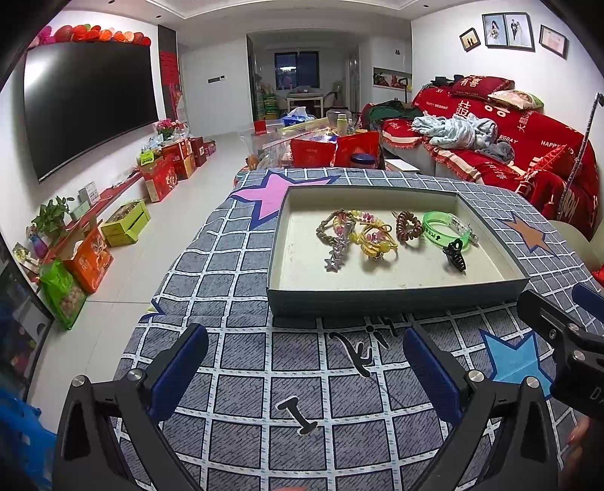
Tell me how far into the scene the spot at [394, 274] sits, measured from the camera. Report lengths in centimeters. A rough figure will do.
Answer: 23 centimeters
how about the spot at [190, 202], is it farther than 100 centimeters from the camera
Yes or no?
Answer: yes
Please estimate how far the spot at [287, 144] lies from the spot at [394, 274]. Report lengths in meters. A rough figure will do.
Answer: 0.72 meters
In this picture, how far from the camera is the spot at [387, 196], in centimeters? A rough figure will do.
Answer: 34 centimeters
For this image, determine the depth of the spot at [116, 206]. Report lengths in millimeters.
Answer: 1374 millimeters
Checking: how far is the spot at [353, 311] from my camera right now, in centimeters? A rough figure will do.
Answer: 19 centimeters
